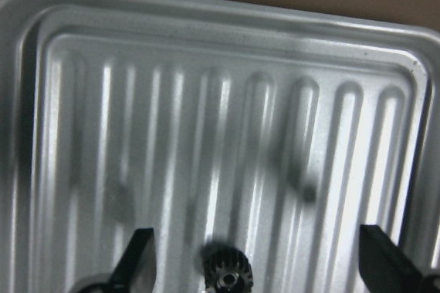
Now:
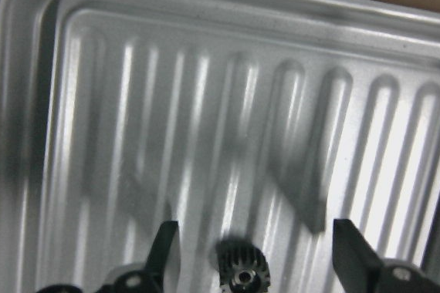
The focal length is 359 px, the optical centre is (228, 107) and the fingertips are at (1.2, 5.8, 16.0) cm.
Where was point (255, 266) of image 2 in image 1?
[238, 268]
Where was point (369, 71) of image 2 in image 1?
[334, 78]
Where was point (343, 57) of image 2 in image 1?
[309, 67]
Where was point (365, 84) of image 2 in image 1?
[331, 91]
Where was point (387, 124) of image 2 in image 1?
[354, 127]
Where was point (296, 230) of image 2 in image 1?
[275, 232]
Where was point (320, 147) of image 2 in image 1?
[294, 152]
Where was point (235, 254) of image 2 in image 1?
[219, 258]
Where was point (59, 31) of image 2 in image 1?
[40, 56]
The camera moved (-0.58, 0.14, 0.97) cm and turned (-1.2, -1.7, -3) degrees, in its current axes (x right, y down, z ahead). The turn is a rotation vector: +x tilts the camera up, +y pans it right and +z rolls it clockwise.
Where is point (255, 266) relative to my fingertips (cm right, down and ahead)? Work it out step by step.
Match in image 1: (238, 268)
Lens distortion: small
With the camera's turn undone = (238, 268) rotated by (1.2, 1.7, 3) degrees = (240, 260)
Disparity in x = 240 - 255 = -15 px
Pixels from centre = 240 - 228 = 12 px
Depth = (focal length * move right - pixels from centre * move ahead) / disparity = (359 * (-0.58) - 12 * 0.97) / (-15) = (-208.22 - 11.64) / (-15) = -219.86 / (-15) = 14.7 cm
Right of the camera = (x - centre x) * depth / focal length = (255 - 228) * 14.7 / 359 = 1.1 cm
Down from the camera = (y - centre y) * depth / focal length = (266 - 107) * 14.7 / 359 = 6.5 cm
Offset = (right, down, depth) - fingertips = (1.1, 6.5, 14.7) - (1.2, 5.8, 16.0) = (-0.1, 0.7, -1.3) cm
Is that point where the fingertips would close? yes
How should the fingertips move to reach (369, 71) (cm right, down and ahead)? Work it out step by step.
Match in image 1: (334, 78)
Lens distortion: small
With the camera's turn undone = (334, 78) rotated by (1.2, 1.7, 3) degrees = (347, 76)
Disparity in x = 347 - 369 = -22 px
Pixels from centre = 347 - 228 = 119 px
Depth = (focal length * move right - pixels from centre * move ahead) / disparity = (359 * (-0.58) - 119 * 0.97) / (-22) = (-208.22 - 115.43) / (-22) = -323.65 / (-22) = 14.7 cm
Right of the camera = (x - centre x) * depth / focal length = (369 - 228) * 14.7 / 359 = 5.8 cm
Down from the camera = (y - centre y) * depth / focal length = (71 - 107) * 14.7 / 359 = -1.5 cm
Offset = (right, down, depth) - fingertips = (5.8, -1.5, 14.7) - (1.2, 5.8, 16.0) = (4.6, -7.3, -1.3) cm
Is that point where the fingertips would close? no
